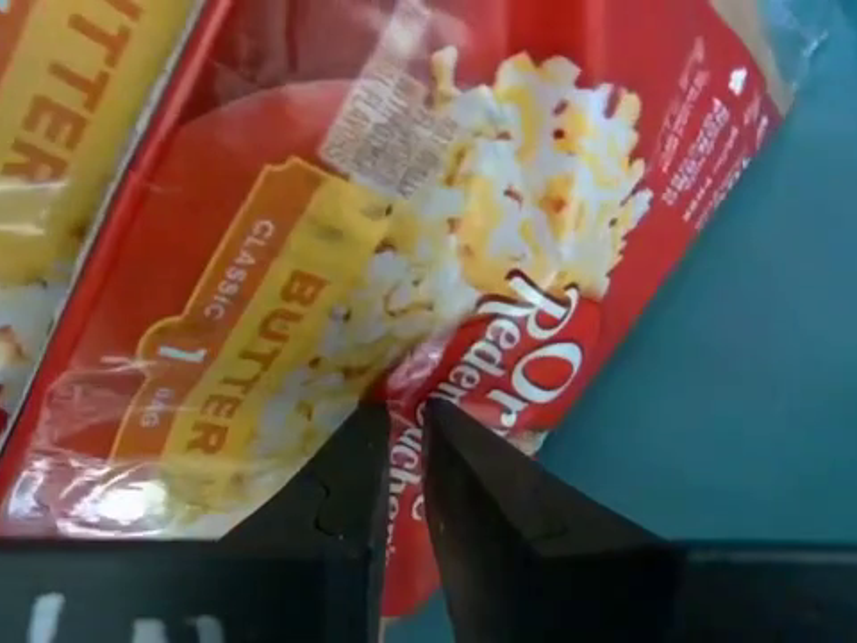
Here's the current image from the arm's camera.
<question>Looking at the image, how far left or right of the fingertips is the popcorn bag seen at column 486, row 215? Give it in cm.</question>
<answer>right by 1.2</answer>
